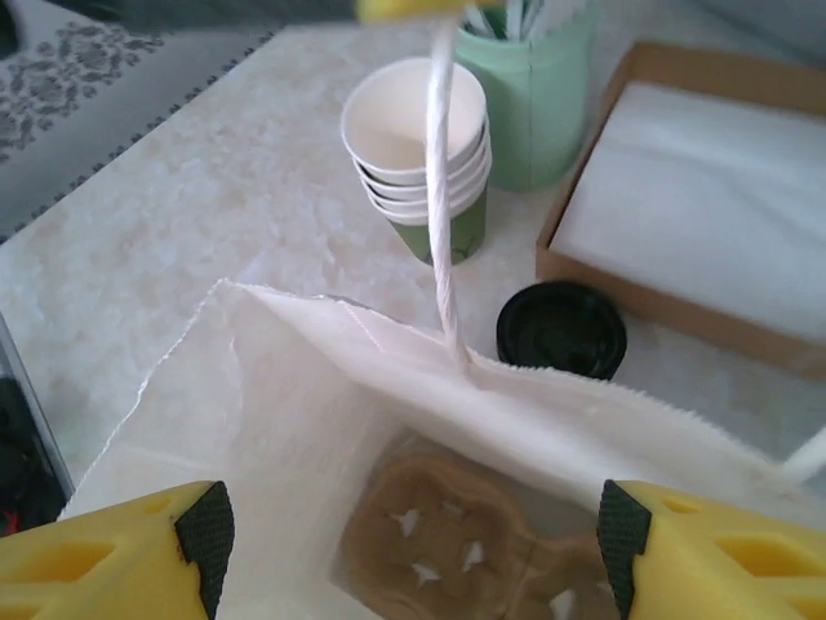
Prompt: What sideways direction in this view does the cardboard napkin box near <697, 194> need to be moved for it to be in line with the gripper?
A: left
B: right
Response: A: left

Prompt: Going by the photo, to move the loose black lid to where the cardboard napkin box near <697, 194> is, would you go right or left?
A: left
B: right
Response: B: right

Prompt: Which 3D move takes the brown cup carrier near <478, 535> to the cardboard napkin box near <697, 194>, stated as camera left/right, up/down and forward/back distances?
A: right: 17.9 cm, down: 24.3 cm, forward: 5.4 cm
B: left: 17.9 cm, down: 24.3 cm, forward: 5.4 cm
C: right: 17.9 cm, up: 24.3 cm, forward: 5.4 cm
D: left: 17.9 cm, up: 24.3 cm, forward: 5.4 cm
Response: C: right: 17.9 cm, up: 24.3 cm, forward: 5.4 cm

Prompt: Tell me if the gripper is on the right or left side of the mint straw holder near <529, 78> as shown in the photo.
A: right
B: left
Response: B: left

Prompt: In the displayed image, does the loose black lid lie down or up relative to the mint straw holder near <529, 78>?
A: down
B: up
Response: A: down

